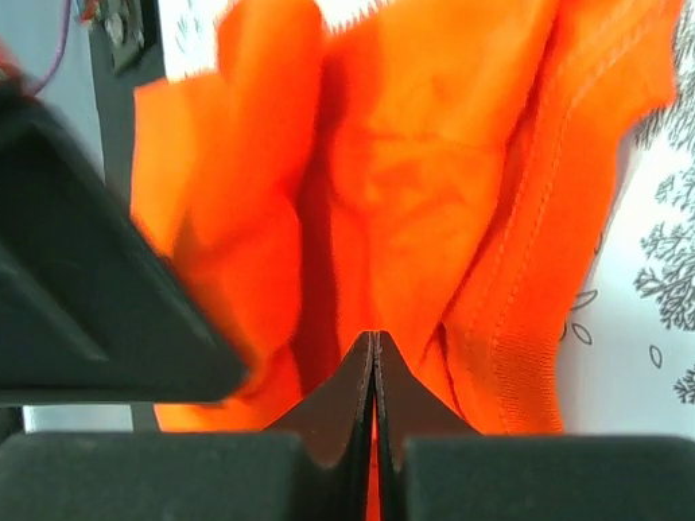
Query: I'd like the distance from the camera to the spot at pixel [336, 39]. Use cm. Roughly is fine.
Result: 18cm
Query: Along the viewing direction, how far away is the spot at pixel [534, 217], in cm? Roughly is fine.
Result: 14cm
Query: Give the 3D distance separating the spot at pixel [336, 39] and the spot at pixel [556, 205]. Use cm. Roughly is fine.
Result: 10cm
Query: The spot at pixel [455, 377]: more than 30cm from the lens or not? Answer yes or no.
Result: No
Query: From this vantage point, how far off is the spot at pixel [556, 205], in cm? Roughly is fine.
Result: 13cm
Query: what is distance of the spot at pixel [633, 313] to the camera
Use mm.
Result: 130mm
